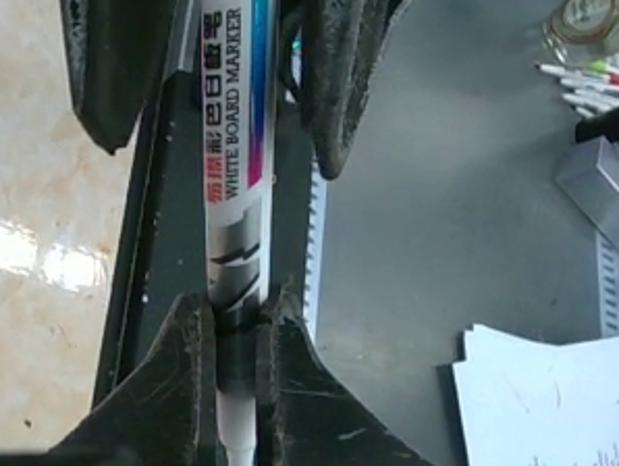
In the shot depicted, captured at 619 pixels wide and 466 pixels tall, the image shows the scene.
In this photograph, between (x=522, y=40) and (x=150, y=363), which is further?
(x=522, y=40)

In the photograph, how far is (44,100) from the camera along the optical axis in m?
0.444

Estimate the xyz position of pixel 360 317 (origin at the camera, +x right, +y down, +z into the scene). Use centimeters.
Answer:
(3.4, 5.7, 56.5)

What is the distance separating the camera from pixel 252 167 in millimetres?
120

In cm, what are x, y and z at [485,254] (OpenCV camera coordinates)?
(14.1, 1.7, 67.4)

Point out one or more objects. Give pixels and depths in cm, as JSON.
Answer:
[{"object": "white rainbow-striped whiteboard marker", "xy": [239, 21], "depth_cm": 10.7}]

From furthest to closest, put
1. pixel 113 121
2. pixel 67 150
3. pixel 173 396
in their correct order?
pixel 67 150 > pixel 113 121 > pixel 173 396

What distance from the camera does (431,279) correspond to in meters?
0.624

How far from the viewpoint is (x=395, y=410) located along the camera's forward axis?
56.8 centimetres

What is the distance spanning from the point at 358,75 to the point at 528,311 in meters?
0.614

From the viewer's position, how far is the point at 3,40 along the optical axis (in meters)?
0.434

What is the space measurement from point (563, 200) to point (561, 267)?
2.66 inches

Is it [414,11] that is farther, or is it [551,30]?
[551,30]

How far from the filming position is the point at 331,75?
0.364 ft

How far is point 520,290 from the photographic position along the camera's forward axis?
0.696 meters

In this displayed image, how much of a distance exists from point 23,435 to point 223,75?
1.104 ft

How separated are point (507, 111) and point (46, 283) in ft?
1.559

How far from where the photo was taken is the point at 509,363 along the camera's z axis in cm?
64.5
